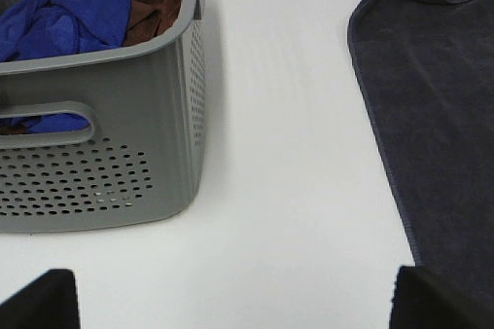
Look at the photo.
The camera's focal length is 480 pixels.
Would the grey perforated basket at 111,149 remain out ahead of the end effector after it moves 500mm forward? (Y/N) N.
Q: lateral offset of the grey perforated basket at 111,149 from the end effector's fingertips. It's 8.6cm left.
